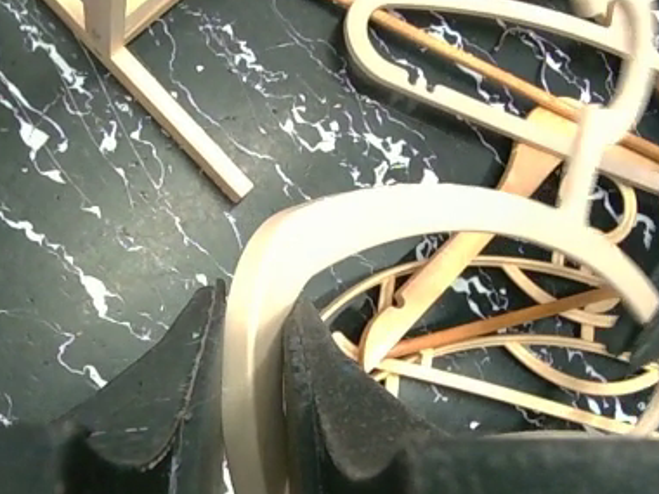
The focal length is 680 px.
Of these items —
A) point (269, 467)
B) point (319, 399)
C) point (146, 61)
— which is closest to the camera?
point (319, 399)

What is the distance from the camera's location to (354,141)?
49.5 cm

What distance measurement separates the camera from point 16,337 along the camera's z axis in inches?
15.95

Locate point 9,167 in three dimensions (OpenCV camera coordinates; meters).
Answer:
(-0.205, -0.051, 0.416)

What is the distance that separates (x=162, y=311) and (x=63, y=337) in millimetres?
64

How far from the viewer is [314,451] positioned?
0.068 m

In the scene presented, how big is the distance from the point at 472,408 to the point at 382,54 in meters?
0.266

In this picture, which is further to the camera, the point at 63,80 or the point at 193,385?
the point at 63,80

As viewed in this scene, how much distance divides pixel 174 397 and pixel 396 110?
444 mm

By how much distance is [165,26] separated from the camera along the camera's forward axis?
1.511 feet

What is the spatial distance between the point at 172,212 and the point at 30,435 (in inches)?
16.64

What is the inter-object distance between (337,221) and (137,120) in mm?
345

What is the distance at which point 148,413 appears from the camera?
8.2 centimetres

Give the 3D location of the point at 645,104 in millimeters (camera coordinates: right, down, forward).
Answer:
(260, -118, 582)

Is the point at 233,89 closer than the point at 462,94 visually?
Yes

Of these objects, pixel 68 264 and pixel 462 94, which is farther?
pixel 462 94

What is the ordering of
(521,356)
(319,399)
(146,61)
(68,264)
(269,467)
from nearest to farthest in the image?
(319,399) < (269,467) < (68,264) < (146,61) < (521,356)

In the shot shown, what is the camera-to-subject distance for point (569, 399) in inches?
20.55

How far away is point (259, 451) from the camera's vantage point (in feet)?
0.429

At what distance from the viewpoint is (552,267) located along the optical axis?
0.517 meters

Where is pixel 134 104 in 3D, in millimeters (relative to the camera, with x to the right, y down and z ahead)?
(-132, -96, 447)

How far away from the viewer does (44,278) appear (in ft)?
1.361

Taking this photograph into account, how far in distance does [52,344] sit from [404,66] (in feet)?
1.050
